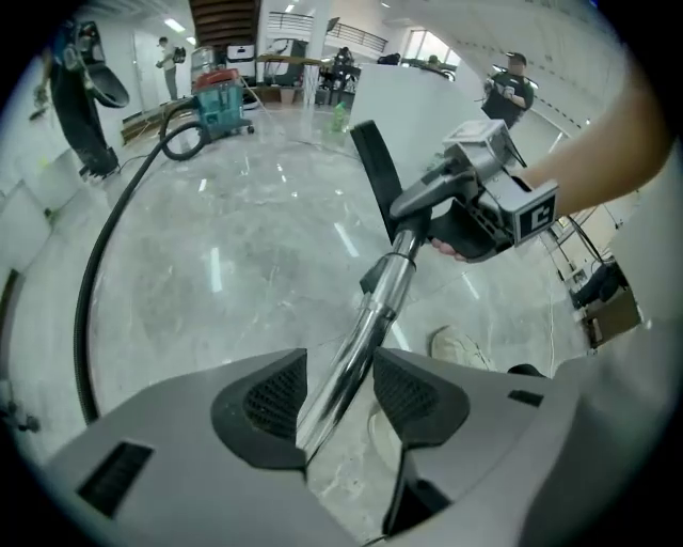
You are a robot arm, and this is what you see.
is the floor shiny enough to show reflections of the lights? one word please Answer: yes
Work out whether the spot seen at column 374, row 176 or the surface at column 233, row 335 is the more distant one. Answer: surface at column 233, row 335
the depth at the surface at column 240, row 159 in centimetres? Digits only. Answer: 54.9
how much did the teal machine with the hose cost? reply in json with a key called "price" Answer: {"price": "can't tell from the photo"}
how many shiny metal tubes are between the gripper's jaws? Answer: there is one shiny metal tube between the jaws.
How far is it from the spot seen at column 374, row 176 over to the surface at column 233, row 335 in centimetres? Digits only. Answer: 32.9
